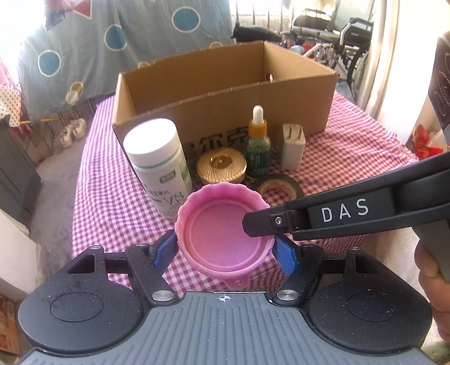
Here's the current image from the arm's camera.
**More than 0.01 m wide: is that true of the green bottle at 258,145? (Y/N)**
Y.

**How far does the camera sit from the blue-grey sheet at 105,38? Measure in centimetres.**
Approx. 98.8 cm.

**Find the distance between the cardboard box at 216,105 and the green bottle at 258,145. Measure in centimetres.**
Approx. 6.1 cm.

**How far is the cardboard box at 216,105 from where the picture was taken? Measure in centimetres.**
Approx. 21.3 cm.

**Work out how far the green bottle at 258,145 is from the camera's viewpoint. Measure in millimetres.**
Approx. 221 mm.

